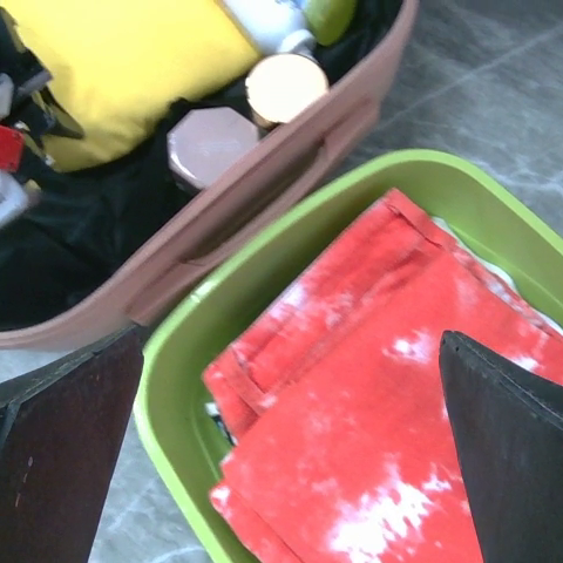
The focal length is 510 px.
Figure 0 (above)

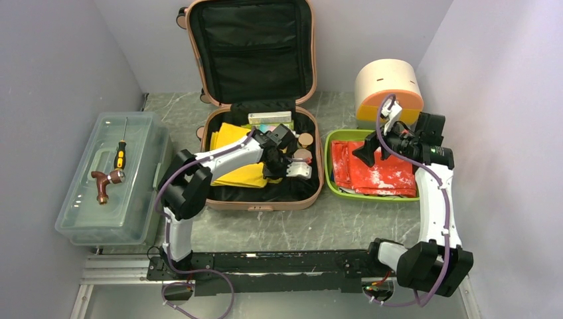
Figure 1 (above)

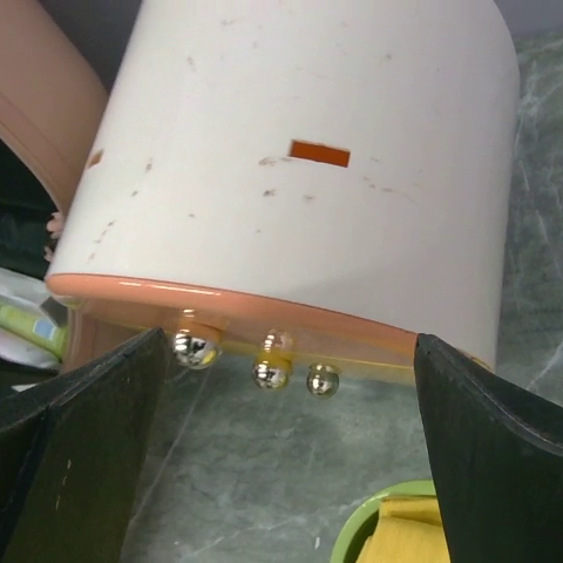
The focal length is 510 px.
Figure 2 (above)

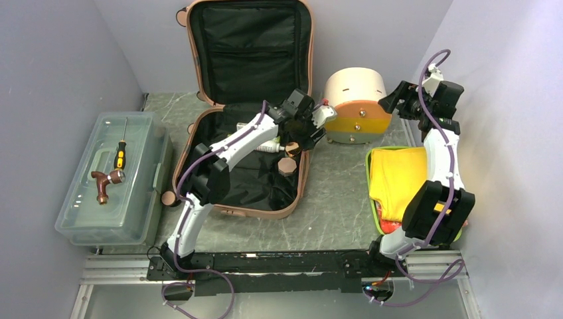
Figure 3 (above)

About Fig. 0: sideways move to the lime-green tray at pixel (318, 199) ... right by 1.2 cm
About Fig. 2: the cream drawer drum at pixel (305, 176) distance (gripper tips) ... 6.7 cm
